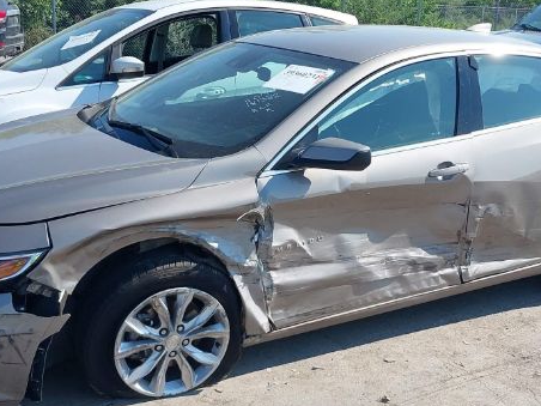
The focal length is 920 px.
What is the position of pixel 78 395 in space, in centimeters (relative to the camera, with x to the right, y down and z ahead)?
(-91, 91, 433)

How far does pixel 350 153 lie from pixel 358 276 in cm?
71

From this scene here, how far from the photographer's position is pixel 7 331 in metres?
3.79

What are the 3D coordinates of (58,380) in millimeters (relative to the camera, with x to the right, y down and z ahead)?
(-1036, 864, 4480)

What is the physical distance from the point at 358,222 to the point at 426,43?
3.84 ft

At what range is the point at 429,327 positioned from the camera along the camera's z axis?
532 cm

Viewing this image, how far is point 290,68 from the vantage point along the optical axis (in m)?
4.98

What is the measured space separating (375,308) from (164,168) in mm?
1367

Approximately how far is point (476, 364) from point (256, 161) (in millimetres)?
1643

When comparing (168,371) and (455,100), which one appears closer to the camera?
(168,371)

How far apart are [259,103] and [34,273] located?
1571 millimetres

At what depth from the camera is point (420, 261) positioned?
16.1 feet

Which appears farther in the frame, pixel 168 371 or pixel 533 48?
pixel 533 48

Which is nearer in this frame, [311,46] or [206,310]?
[206,310]

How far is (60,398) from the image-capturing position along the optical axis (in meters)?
4.31

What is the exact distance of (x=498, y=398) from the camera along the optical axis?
177 inches

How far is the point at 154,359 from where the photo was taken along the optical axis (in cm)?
420

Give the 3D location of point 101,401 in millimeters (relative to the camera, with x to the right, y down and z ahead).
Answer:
(-788, 924, 4269)

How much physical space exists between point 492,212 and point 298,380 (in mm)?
1467

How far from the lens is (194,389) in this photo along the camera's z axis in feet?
14.3

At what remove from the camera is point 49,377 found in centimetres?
451
